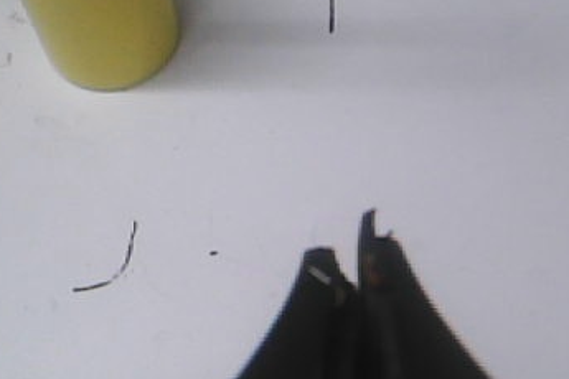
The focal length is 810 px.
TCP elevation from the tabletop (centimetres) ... 20.5
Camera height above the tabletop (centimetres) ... 31.9
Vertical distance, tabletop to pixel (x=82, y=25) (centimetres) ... 5.1
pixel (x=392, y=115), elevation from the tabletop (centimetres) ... 0.0
